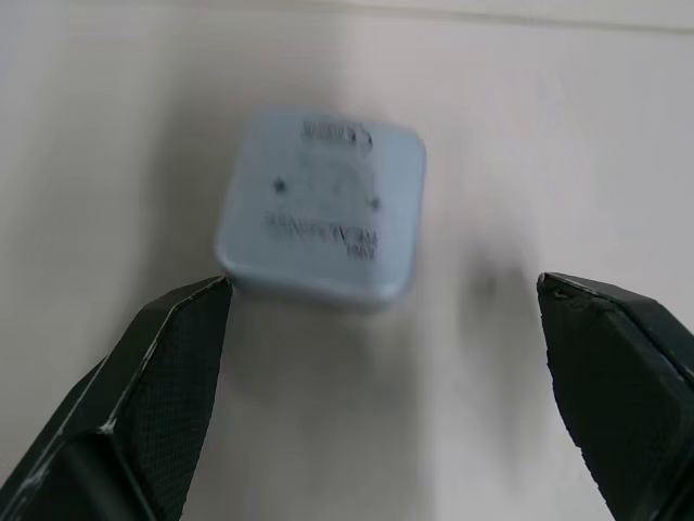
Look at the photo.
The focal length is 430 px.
- From this vantage point, how far off is pixel (x=633, y=333)?
- It's roughly 6.7 centimetres from the lens.
- Report the depth value at pixel (x=333, y=363).
- Estimated at 10.3 centimetres.
- Tell me the distance from the viewpoint to pixel (x=530, y=231).
- 11.7 centimetres.
- What's the range from the camera to pixel (x=439, y=504)?
- Roughly 9.6 centimetres.
